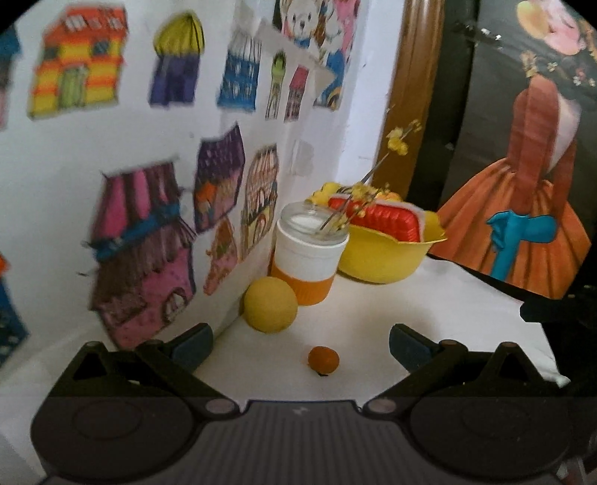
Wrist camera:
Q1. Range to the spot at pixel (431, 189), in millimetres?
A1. 676 millimetres

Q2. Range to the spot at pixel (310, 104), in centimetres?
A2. 29.4 centimetres

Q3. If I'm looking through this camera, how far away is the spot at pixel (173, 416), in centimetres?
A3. 5.2 centimetres

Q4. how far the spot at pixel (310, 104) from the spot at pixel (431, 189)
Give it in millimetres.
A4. 513 millimetres

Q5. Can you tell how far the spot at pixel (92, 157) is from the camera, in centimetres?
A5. 8.7 centimetres

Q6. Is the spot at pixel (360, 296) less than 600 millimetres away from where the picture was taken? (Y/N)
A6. Y

